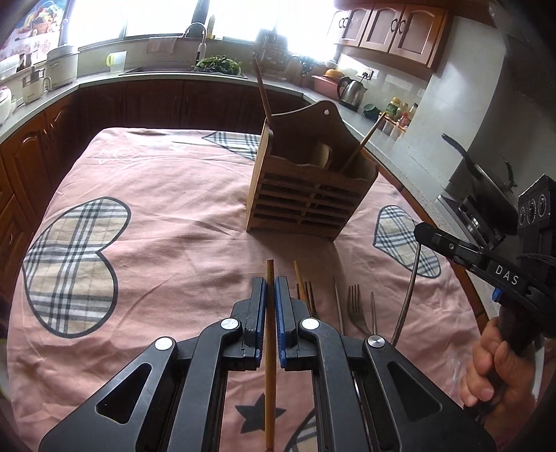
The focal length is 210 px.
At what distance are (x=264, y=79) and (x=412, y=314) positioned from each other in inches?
59.42

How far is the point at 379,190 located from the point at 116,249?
0.57 metres

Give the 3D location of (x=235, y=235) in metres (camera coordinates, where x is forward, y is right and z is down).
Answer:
(0.282, -0.042, 0.010)

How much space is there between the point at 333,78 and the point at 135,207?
172.2cm

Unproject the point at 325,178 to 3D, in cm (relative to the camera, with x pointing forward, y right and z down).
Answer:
(24.0, 6.7, -5.8)

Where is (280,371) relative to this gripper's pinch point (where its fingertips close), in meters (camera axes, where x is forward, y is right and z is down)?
(0.043, 0.012, 0.102)

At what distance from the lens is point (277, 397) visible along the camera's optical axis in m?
0.15

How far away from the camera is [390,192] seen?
509mm

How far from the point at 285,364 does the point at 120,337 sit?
0.17 metres

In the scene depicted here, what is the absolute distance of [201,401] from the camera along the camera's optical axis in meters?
0.04

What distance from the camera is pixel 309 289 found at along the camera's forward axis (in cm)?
24.4

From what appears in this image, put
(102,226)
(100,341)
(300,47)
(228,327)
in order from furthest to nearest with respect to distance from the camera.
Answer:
(300,47) > (102,226) > (100,341) > (228,327)

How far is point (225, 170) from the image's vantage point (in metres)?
0.38

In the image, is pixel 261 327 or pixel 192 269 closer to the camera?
pixel 261 327

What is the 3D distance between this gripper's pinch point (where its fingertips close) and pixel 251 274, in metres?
0.12

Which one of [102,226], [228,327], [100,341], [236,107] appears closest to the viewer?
[228,327]

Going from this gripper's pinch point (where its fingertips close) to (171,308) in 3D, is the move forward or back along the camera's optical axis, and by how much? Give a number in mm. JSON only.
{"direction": "forward", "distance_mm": 58}

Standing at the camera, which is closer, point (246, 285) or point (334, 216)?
point (246, 285)

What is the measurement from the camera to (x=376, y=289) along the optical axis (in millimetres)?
278

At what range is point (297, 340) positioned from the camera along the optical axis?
7.4 cm

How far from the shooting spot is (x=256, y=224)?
290 mm

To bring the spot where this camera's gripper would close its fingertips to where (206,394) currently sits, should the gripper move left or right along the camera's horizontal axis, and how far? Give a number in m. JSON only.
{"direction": "left", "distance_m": 0.017}

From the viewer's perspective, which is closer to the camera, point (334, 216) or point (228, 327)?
point (228, 327)

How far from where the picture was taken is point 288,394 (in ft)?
0.52

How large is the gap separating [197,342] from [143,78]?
1.32 metres

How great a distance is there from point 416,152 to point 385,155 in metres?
0.34

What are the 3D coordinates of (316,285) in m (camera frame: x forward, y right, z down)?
(0.259, 0.061, 0.072)
